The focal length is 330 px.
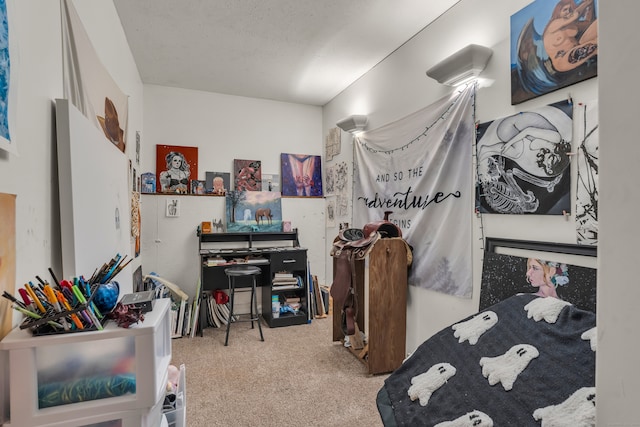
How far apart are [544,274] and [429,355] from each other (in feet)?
2.65

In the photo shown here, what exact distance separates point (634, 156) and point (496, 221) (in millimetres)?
1705

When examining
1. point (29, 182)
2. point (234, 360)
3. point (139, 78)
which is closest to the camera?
point (29, 182)

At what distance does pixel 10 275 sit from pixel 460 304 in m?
2.30

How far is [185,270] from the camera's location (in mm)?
3824

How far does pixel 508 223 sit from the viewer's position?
1940 mm

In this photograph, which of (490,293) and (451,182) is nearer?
(490,293)

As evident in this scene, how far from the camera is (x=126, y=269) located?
5.71 feet

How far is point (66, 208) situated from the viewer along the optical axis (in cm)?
111

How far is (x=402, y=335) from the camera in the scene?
2.61 m

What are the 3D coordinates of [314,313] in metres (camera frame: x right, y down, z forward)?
(-0.07, 1.20, 3.96)

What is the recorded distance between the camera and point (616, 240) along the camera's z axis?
46cm

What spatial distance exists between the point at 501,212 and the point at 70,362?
2086mm

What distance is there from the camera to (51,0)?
1.15m

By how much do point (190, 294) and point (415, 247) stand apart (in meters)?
2.65

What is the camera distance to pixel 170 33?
2678 mm

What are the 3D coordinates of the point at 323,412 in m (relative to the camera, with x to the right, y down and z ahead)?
(0.02, 1.23, 2.04)

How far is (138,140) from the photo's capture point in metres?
3.23

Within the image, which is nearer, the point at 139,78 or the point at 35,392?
the point at 35,392

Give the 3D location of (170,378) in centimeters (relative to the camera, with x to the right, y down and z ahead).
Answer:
(-73, 81, 162)

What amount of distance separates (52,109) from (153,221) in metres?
2.77

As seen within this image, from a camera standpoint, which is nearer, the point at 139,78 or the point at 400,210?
the point at 400,210

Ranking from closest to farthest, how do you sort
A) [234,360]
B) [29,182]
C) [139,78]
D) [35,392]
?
[35,392] → [29,182] → [234,360] → [139,78]
